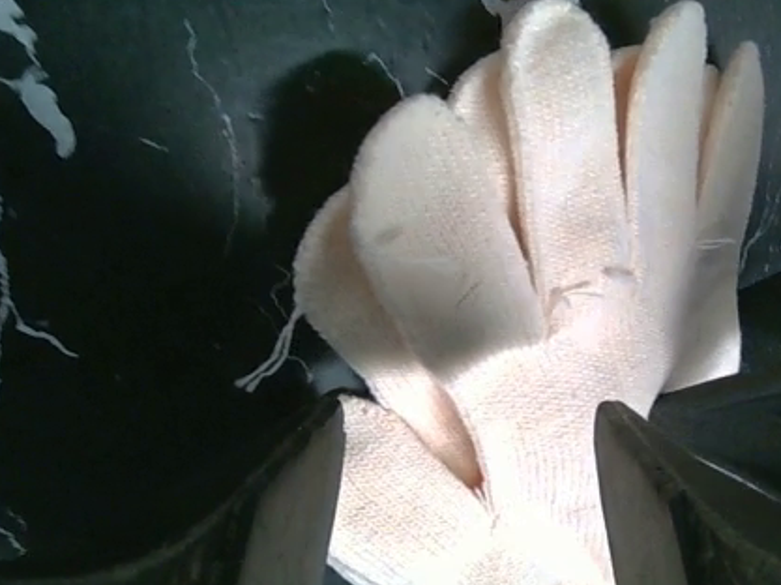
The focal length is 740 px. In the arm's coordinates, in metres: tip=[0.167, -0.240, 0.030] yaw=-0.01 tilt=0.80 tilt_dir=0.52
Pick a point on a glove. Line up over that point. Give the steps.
Glove: pixel (495, 274)
Spot straight below the gripper: (444, 400)
Error right in the picture ≈ 0.013 m
Error up in the picture ≈ 0.025 m
Picture right, in the arm's axes = (cos(yaw), sin(yaw)) = (cos(-0.01), sin(-0.01)) = (1.000, -0.010)
Picture up, in the arm's axes = (-sin(yaw), cos(yaw)) = (0.010, 1.000)
Move = error right × picture right + error up × picture up = 0.013 × (1.000, -0.010) + 0.025 × (0.010, 1.000) = (0.013, 0.025) m
Goal = tip + move = (0.167, -0.240) + (0.013, 0.025) = (0.180, -0.215) m
Length of the move = √(0.013² + 0.025²) = 0.028 m
Already lined up (within 0.02 m)? 0.028 ≥ 0.02, so no
